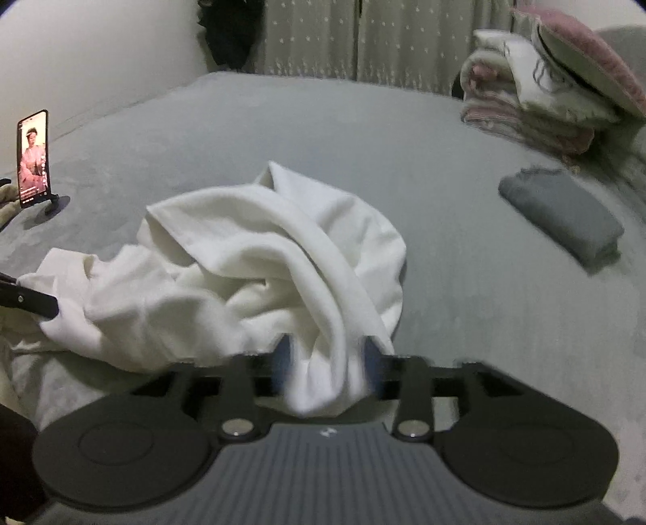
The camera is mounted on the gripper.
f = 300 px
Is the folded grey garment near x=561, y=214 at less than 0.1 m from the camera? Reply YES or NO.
NO.

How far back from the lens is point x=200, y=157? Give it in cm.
It's about 48.0 cm away.

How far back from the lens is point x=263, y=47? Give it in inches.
Around 79.1 in.

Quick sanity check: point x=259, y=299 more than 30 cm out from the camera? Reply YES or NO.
NO.

